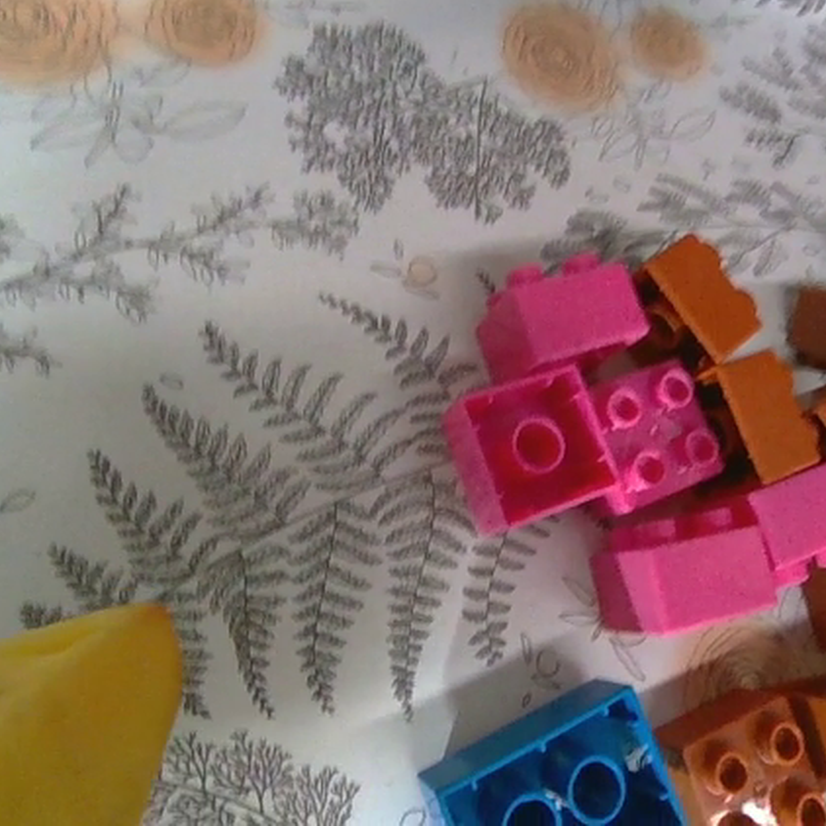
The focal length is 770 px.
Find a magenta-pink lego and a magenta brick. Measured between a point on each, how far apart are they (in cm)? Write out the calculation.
Magenta-pink lego: pixel (578, 316), depth ≈ 18.2 cm
Magenta brick: pixel (660, 439), depth ≈ 19.2 cm
Offset across the image ≈ 3.7 cm
Depth offset = 19.2 - 18.2 = 1.0 cm
Total distance = sqrt(offset across the image^2 + depth offset^2) = sqrt(3.7^2 + 1.0^2) = 3.8 cm
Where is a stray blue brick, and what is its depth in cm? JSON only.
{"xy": [578, 762], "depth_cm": 15.9}
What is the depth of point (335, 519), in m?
0.18
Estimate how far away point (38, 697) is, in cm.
7.0
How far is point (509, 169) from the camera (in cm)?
22.4
